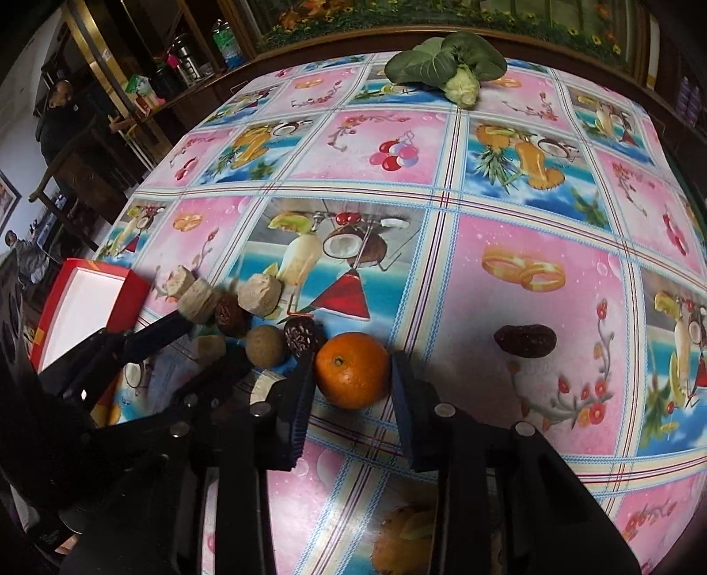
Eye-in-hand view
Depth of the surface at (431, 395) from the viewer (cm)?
Roughly 8.5 cm from the viewpoint.

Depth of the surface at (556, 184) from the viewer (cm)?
Roughly 15.1 cm from the viewpoint.

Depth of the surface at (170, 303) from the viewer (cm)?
Roughly 18.4 cm from the viewpoint.

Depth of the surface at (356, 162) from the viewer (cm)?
Roughly 20.4 cm from the viewpoint.

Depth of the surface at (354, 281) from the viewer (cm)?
Roughly 15.2 cm from the viewpoint.

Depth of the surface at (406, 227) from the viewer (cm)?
Roughly 16.1 cm from the viewpoint.

